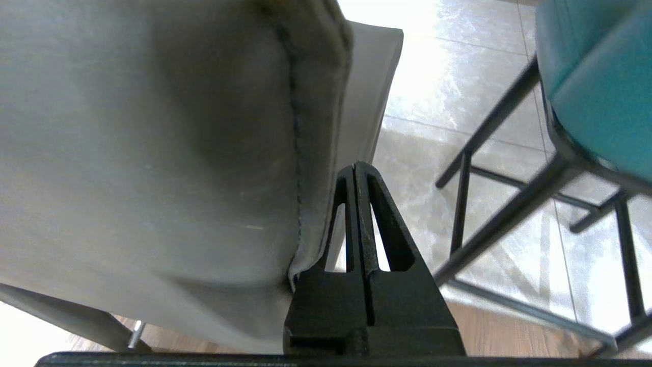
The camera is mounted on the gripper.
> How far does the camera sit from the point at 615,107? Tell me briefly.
The camera is 12.6 inches from the point at 615,107.
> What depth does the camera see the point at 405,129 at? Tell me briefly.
Depth: 45.6 inches.
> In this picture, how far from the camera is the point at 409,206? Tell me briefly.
Its depth is about 38.0 inches.
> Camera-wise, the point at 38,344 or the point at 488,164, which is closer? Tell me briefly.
Closer: the point at 38,344
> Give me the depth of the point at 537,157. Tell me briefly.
Approximately 44.0 inches.
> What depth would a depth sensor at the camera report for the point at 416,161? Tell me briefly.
About 42.1 inches from the camera.
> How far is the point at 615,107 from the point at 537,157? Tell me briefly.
Just about 35.8 inches.
